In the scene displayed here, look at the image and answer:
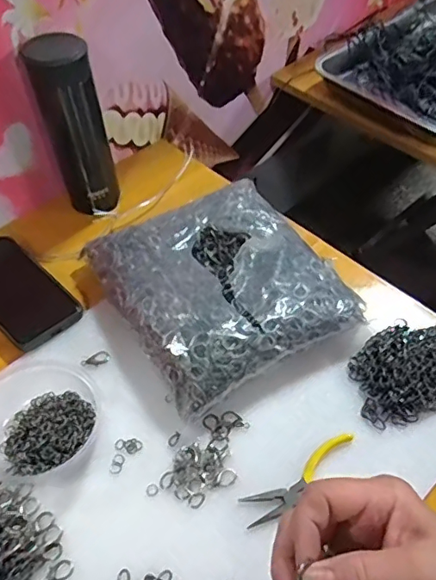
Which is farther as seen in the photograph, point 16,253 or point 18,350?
point 16,253

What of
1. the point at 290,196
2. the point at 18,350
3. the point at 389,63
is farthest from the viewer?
the point at 290,196

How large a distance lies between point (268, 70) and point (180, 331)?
0.561 m

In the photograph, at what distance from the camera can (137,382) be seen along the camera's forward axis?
20.40 inches

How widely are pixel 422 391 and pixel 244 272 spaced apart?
215 millimetres

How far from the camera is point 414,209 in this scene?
131.6 centimetres

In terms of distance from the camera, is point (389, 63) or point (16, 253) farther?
point (389, 63)

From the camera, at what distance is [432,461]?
46.0 cm

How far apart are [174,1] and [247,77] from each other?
0.616 ft

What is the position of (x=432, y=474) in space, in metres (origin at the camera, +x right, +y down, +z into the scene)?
(0.198, 0.171, 0.454)

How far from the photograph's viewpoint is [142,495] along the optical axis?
1.452 ft

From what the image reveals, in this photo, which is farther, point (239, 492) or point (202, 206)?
point (202, 206)

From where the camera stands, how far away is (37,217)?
70.2 centimetres

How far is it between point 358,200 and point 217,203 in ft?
2.509

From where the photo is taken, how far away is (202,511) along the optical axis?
43.1cm

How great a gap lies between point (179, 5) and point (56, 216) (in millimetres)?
310

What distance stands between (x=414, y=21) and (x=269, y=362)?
74.0 centimetres

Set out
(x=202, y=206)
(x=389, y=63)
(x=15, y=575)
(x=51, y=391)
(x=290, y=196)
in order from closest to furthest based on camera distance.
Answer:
1. (x=15, y=575)
2. (x=51, y=391)
3. (x=202, y=206)
4. (x=389, y=63)
5. (x=290, y=196)

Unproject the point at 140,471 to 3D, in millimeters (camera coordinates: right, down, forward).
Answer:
(-70, 166, 458)

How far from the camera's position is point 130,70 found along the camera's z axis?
28.14 inches

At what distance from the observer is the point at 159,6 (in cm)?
69.3

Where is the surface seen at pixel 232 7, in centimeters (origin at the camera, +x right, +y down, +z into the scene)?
(2.1, -38.4, 77.1)

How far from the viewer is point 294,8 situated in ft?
2.792
